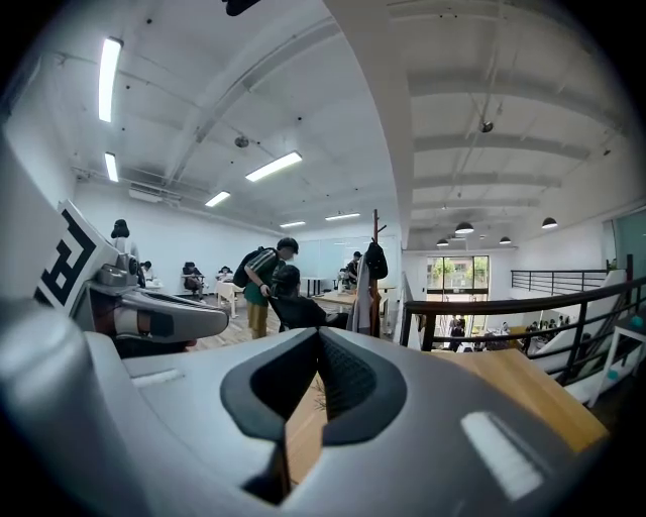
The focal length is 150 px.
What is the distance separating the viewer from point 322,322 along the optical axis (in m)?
1.425

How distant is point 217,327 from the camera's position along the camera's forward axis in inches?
4.61

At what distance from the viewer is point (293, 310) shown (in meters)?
1.355

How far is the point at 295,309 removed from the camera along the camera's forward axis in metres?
1.349
